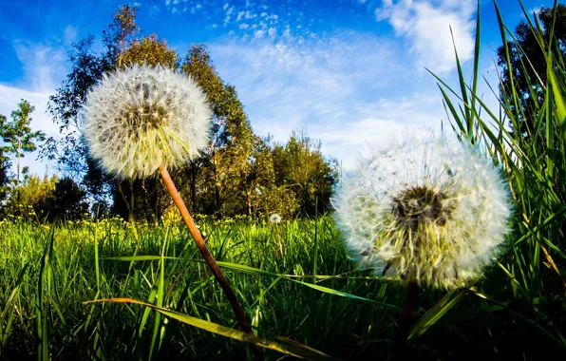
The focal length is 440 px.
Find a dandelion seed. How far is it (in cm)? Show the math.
Location: (153, 138)
Opposite edges: (119, 71), (252, 333)
Apparent size = sqrt((252 - 119)**2 + (333 - 71)**2) = 294 px
Physical size ~ 9.8 cm
Depth = focal length * physical size / apparent size = 440 * 9.8 / 294 = 14.7 cm
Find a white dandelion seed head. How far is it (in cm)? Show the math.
Location: (424, 212)
Opposite edges: (334, 206), (509, 218)
Apparent size = sqrt((509 - 334)**2 + (218 - 206)**2) = 175 px
Physical size ~ 5.0 cm
Depth = focal length * physical size / apparent size = 440 * 5.0 / 175 = 12.6 cm
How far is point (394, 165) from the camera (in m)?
0.128
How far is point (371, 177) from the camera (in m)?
0.128
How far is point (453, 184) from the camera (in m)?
0.126
